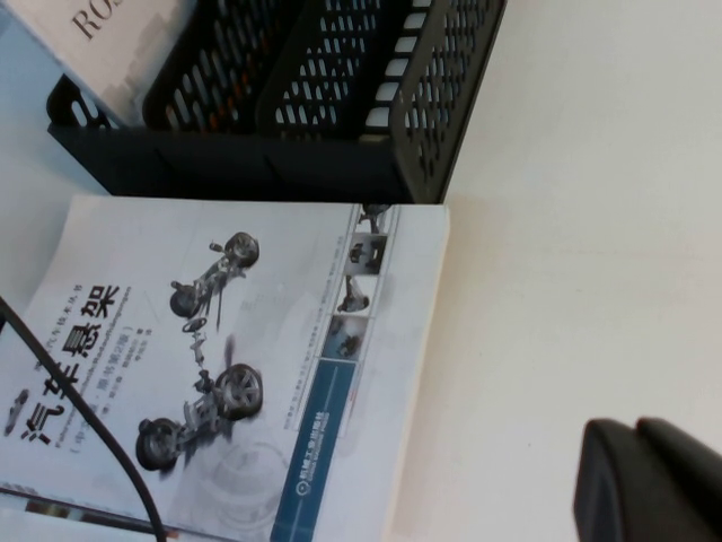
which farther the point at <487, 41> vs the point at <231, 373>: point at <487, 41>
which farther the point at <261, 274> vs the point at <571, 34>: point at <571, 34>
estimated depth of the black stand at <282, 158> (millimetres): 384
